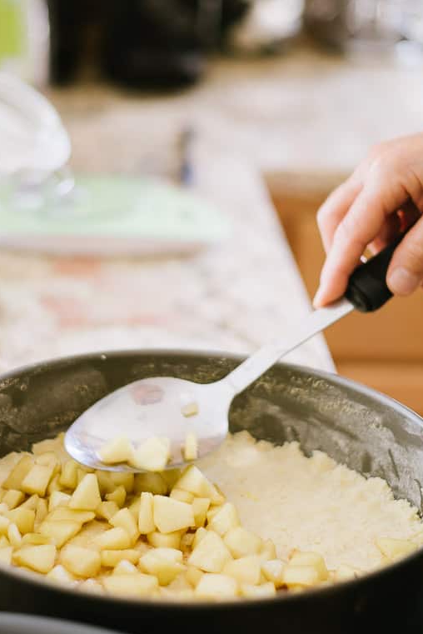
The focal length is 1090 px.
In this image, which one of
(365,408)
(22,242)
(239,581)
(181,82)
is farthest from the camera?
(181,82)

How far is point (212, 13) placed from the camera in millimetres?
2373

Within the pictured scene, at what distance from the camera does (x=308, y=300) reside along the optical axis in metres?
1.31

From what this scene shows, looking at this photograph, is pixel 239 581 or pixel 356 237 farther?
pixel 356 237

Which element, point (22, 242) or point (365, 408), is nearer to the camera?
point (365, 408)

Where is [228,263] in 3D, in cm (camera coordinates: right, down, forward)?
(2, -7, 141)

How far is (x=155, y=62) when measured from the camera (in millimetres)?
2116

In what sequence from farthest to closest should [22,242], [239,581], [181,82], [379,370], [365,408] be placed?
[181,82], [379,370], [22,242], [365,408], [239,581]

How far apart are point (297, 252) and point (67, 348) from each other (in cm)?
71

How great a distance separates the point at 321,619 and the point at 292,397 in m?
0.31

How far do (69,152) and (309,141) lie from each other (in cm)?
47

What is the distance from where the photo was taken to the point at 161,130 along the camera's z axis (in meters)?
1.91

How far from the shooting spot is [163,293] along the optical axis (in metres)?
1.32

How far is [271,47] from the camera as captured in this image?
2.40 metres

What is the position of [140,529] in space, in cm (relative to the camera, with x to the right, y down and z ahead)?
(-5, 15, 77)

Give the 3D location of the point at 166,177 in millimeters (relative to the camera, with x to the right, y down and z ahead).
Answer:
(-69, -215, 1686)

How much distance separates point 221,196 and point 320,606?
3.57ft

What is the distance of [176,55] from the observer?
2.13 meters

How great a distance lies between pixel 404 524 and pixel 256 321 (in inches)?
18.4

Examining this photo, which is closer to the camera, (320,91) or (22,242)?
(22,242)

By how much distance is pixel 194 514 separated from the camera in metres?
0.78

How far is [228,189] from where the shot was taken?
167 cm

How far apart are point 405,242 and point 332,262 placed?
7 centimetres
